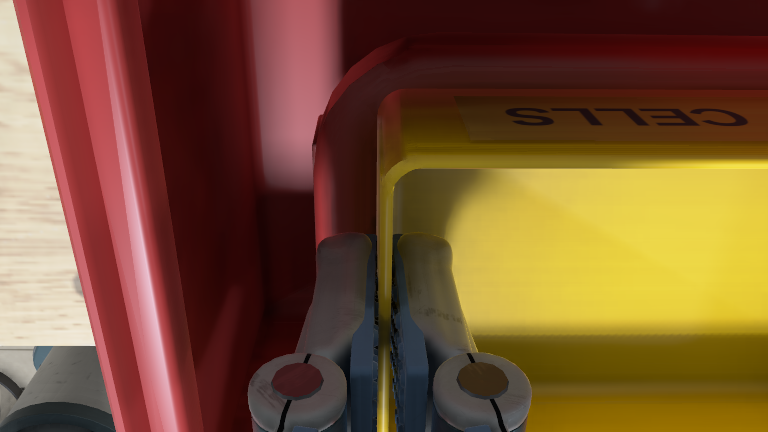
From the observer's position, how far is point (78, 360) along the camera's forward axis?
0.694 metres

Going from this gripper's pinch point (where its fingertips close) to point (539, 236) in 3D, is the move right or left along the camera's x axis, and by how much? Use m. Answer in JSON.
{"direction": "right", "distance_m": 0.036}

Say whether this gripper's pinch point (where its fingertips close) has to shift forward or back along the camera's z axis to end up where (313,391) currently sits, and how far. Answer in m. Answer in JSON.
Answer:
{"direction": "back", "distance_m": 0.038}

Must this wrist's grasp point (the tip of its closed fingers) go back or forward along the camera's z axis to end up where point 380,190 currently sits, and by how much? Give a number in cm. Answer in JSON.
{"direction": "back", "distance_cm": 2.7}

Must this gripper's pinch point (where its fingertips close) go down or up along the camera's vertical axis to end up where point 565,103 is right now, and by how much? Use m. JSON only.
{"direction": "up", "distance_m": 0.043}

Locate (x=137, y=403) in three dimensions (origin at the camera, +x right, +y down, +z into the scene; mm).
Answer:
(-46, 35, 121)

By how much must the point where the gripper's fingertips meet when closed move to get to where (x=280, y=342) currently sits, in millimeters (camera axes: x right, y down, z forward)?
(-38, 25, 102)

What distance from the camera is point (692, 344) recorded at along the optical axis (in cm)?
17.0

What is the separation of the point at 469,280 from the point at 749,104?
2.77 inches

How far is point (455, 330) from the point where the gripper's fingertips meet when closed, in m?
0.026

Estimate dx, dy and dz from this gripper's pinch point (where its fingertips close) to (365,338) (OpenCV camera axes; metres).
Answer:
(-0.003, 0.000, -0.025)

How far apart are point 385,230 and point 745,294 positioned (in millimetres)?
107

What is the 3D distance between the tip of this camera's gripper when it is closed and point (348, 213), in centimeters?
3.3

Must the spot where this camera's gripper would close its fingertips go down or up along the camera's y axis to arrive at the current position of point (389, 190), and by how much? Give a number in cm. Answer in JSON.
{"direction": "up", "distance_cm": 2.5}

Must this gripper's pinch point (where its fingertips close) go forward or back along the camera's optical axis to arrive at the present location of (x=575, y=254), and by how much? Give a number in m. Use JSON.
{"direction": "forward", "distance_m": 0.021}

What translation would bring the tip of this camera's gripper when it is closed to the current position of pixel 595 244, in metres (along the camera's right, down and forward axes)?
(0.050, -0.014, 0.020)

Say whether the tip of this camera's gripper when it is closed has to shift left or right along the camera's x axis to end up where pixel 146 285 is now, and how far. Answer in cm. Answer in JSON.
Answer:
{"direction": "left", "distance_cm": 4.1}

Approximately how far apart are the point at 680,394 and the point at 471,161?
0.368 feet

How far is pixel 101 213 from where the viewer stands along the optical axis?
0.105m

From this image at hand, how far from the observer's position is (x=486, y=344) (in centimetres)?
16.8
